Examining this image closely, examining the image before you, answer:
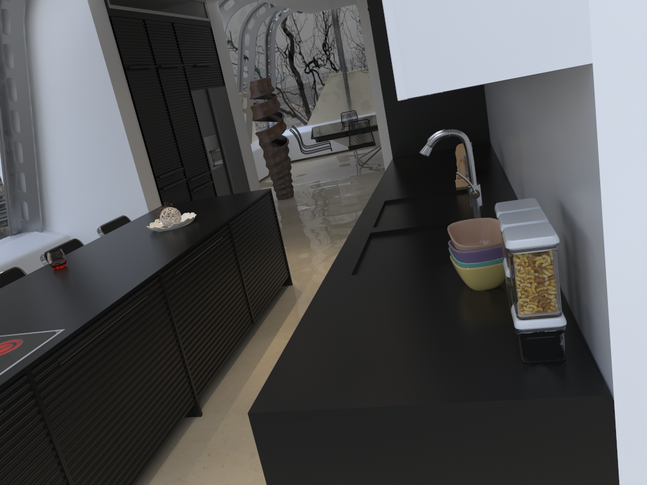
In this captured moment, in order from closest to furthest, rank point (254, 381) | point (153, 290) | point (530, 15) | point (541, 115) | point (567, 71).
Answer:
point (530, 15)
point (567, 71)
point (541, 115)
point (153, 290)
point (254, 381)

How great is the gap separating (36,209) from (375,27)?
12.3ft

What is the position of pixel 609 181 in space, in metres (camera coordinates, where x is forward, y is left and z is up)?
(1.03, -0.53, 0.11)

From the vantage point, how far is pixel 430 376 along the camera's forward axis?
53.6 inches

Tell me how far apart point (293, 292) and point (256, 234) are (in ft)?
2.31

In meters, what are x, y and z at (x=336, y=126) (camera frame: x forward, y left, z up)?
(10.71, -0.25, 2.22)

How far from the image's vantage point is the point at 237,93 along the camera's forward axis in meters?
7.82

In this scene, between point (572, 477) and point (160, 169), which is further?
point (160, 169)

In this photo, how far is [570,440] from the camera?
121 cm

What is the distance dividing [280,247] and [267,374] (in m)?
1.49

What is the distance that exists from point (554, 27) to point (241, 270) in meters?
3.03

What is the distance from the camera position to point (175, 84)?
20.3 ft

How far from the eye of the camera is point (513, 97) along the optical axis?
2.35m

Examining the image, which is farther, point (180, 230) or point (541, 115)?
point (180, 230)

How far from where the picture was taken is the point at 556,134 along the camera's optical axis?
143cm

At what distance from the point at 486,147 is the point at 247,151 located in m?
4.25

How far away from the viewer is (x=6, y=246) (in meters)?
5.25

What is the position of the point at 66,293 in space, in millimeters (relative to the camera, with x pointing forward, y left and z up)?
(2735, 1257, -248)

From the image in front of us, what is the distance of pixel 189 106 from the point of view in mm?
6446

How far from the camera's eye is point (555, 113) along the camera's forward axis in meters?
1.42

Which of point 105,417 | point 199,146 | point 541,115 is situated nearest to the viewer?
point 541,115

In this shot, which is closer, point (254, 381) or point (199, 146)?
point (254, 381)

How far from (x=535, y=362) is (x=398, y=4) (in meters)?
0.85
